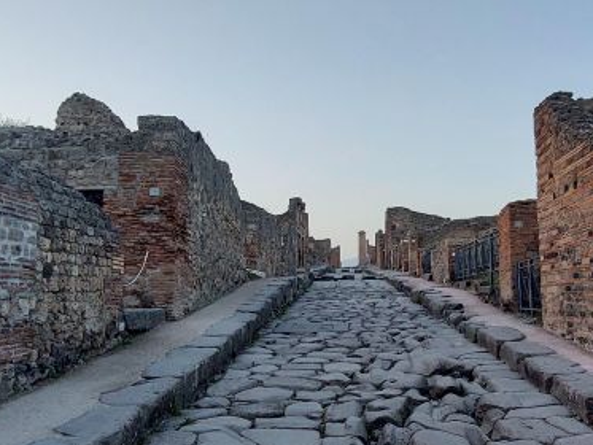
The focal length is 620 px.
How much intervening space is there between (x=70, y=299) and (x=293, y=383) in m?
2.54

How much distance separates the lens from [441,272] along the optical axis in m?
16.9

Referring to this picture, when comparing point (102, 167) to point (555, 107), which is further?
point (102, 167)

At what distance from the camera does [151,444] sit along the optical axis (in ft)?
14.2

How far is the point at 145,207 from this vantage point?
395 inches

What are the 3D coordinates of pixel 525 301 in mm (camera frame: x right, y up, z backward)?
(3615, -1235, -9281)

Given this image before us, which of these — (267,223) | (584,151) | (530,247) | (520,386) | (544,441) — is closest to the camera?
(544,441)

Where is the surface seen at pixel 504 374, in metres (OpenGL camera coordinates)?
(2.08, -1.51, -5.87)

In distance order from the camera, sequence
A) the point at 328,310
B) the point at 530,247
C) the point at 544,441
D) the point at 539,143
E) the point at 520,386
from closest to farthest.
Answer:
the point at 544,441 < the point at 520,386 < the point at 539,143 < the point at 530,247 < the point at 328,310

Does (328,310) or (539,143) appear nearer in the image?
(539,143)

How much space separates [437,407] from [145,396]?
235cm

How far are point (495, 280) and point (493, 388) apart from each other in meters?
6.65

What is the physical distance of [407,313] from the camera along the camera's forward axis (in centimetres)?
1140

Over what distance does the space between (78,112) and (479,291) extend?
996cm

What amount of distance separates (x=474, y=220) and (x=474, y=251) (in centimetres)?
728

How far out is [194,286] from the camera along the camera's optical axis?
35.5 feet

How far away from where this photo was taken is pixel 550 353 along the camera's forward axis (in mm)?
5971

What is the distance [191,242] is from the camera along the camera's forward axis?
34.8 feet

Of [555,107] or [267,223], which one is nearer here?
[555,107]

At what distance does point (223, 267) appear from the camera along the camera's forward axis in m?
13.5

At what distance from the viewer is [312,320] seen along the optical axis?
10802 millimetres

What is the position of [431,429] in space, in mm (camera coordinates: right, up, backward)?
(976, -1476, -4261)

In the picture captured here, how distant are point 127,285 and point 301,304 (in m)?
4.79
